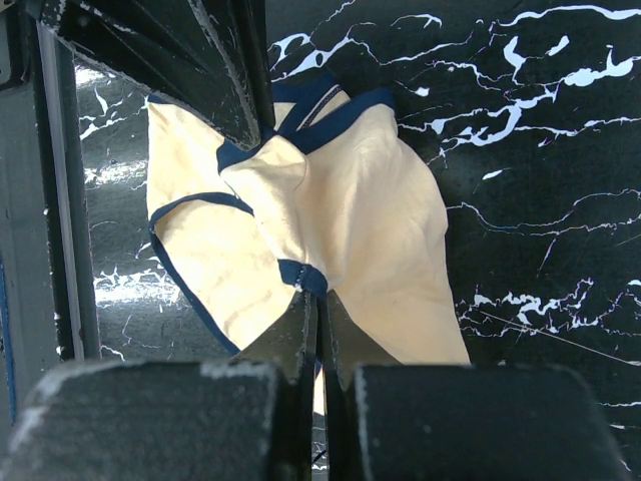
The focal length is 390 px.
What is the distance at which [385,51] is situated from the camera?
22.2 cm

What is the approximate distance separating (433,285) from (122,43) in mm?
163

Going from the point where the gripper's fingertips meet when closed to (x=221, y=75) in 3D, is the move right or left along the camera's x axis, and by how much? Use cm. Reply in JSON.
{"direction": "left", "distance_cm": 3.4}

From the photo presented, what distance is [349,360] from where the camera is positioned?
7.9 cm

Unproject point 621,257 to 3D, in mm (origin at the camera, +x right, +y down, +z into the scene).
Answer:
(145, 6, 190)

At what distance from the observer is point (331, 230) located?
0.492 ft

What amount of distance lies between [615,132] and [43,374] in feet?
1.420

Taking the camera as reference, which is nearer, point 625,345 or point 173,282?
point 625,345

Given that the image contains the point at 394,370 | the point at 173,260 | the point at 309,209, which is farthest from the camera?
the point at 173,260

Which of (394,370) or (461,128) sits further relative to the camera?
(461,128)

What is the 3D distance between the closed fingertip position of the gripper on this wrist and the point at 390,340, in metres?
0.047

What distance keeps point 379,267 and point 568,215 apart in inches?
4.22

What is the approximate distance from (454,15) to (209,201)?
0.179 m

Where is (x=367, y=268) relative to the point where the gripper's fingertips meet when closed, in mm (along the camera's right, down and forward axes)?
(20, -10, 15)

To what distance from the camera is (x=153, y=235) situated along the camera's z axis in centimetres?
27.6

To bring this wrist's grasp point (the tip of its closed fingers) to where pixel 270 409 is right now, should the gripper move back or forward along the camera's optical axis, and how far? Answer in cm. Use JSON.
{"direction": "back", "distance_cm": 10.9}

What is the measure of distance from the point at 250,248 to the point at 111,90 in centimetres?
16.6

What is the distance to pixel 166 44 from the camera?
0.132 metres

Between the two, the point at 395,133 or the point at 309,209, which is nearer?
the point at 309,209

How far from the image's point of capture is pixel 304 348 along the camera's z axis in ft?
0.285

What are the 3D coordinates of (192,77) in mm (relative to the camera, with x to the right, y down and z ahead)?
(-48, -61, 141)

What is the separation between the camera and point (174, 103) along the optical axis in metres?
0.158

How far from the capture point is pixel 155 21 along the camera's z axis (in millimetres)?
125

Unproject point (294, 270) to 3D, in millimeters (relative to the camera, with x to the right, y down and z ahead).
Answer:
(-9, 8, 127)

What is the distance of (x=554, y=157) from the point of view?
19.7 cm

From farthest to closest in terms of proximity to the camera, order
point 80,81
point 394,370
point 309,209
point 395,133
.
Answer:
1. point 80,81
2. point 395,133
3. point 309,209
4. point 394,370

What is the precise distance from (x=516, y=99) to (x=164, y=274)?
248mm
